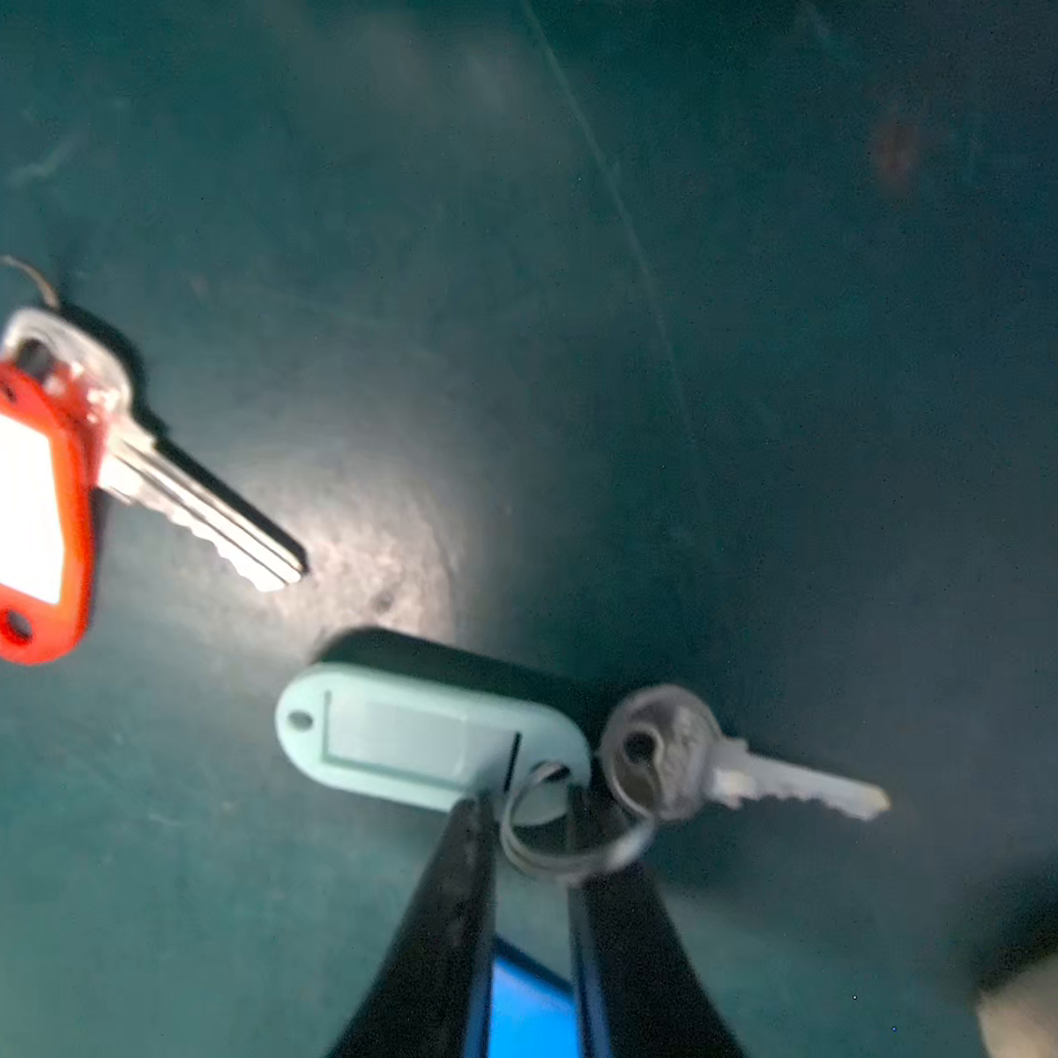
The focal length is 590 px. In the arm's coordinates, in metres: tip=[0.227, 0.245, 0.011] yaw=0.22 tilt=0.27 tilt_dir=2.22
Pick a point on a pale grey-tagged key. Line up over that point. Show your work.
Pale grey-tagged key: pixel (424, 741)
Going straight down, the gripper lands at: (538, 855)
Error right in the image ≈ -0.019 m
Error up in the image ≈ 0.017 m
Image right, in the arm's axes = (cos(yaw), sin(yaw)) = (cos(0.22), sin(0.22)) = (0.976, 0.218)
Image up, in the arm's axes = (-sin(yaw), cos(yaw)) = (-0.218, 0.976)
Move = error right * image right + error up * image up = -0.019 * (0.976, 0.218) + 0.017 * (-0.218, 0.976) = (-0.022, 0.012) m
Target = tip + move = (0.227, 0.245) + (-0.022, 0.012) = (0.205, 0.257) m
Length of the move = sqrt((-0.022)^2 + 0.012^2) = 0.025 m
Lined up to begin with (within 0.02 m)? 0.025 >= 0.02, so no
